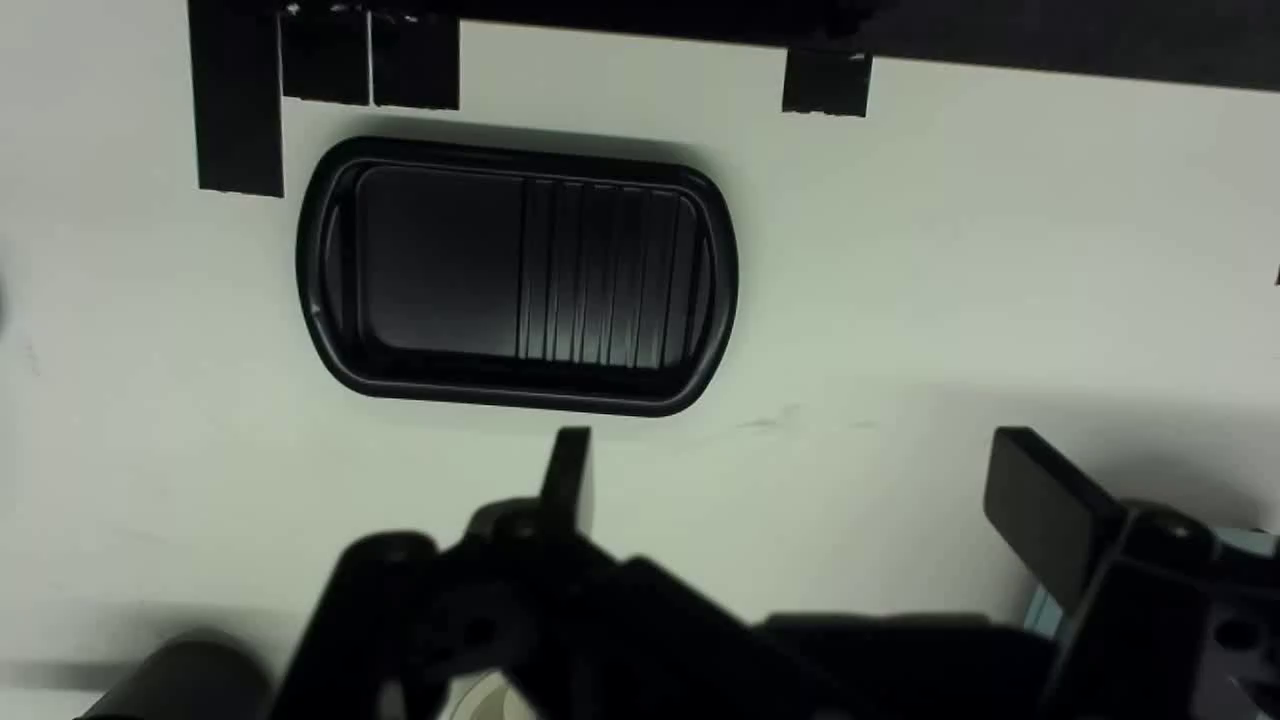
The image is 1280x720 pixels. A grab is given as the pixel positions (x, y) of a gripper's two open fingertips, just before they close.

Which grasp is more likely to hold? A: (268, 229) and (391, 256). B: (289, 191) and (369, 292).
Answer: A

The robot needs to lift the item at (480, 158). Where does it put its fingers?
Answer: [[518, 413], [521, 353]]

